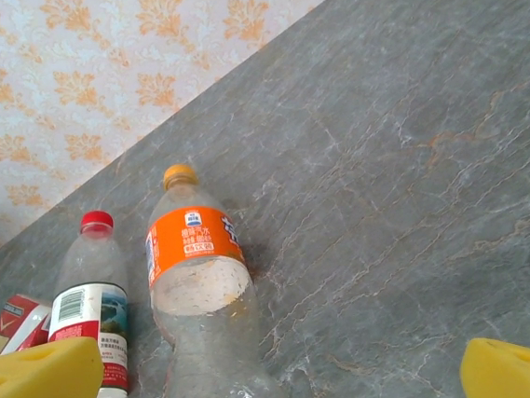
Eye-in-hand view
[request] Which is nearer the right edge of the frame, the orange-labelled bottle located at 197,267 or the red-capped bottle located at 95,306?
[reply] the orange-labelled bottle
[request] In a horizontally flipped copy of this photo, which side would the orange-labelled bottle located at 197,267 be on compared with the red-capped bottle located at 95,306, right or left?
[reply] left
